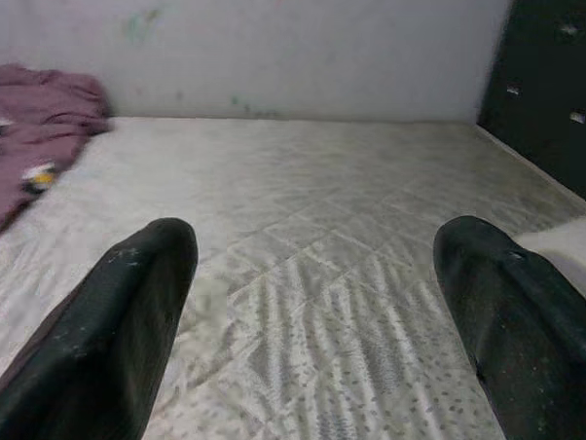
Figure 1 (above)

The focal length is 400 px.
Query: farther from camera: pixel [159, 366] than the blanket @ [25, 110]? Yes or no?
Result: no
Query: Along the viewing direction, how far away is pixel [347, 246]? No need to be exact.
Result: 74cm
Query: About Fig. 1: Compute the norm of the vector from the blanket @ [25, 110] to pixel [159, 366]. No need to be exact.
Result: 125cm
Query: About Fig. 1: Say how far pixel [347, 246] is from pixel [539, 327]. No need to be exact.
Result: 68cm
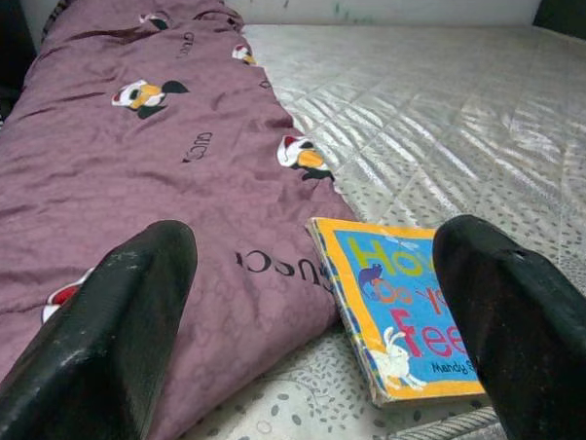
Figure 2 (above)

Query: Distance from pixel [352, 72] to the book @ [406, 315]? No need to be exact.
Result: 75cm
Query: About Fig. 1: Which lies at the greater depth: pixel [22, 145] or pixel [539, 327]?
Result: pixel [22, 145]
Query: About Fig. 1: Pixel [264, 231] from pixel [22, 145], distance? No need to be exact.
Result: 68cm
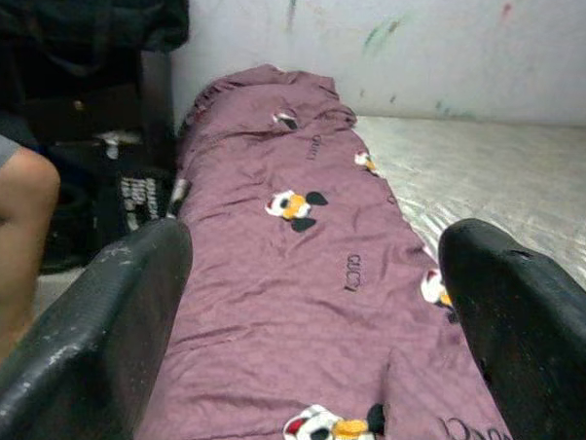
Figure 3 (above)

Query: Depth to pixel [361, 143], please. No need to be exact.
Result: 113cm
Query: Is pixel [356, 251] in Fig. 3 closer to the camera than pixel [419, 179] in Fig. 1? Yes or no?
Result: yes
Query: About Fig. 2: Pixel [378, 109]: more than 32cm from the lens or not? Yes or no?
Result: yes
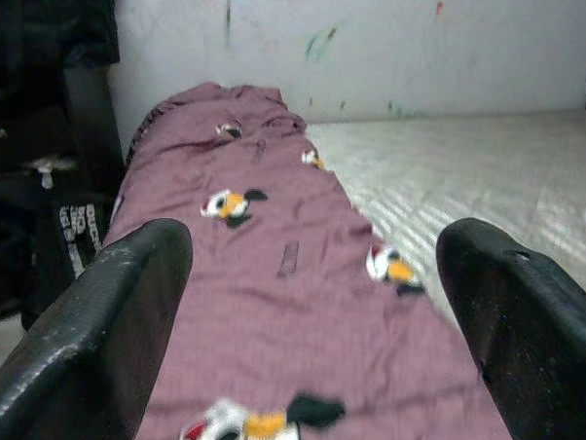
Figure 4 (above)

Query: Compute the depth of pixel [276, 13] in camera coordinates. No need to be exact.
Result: 127cm
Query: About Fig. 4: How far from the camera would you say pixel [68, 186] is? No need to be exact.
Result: 102cm
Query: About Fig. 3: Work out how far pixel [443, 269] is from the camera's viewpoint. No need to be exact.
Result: 10cm
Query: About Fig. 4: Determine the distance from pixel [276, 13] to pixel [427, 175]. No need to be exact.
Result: 75cm
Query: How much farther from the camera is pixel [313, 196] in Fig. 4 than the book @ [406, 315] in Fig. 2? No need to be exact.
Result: 46cm
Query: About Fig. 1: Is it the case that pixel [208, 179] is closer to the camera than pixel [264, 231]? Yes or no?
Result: no
